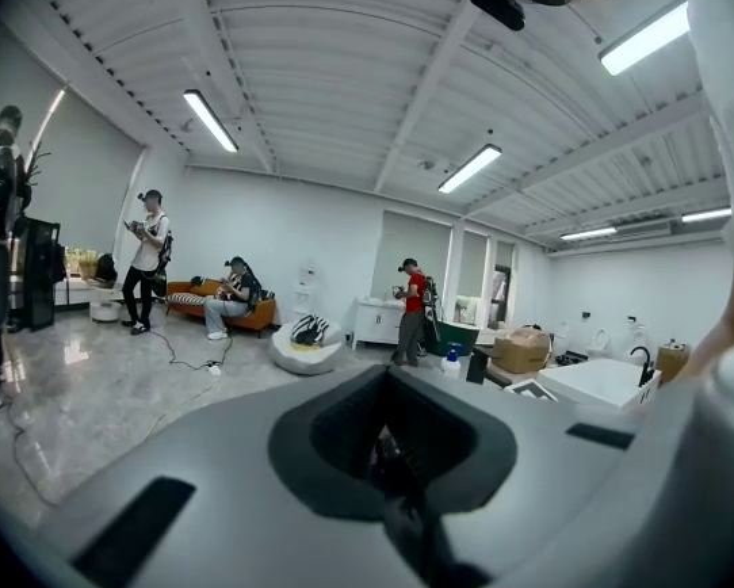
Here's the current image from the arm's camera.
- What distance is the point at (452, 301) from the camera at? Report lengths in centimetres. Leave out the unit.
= 388.4
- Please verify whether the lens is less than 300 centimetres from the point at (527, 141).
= Yep.
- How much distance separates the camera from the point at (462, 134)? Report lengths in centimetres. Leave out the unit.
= 168.2
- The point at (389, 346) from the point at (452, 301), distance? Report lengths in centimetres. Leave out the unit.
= 157.1
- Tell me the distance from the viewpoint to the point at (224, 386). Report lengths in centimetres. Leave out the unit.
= 155.0
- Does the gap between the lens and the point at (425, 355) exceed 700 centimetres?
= Nope.
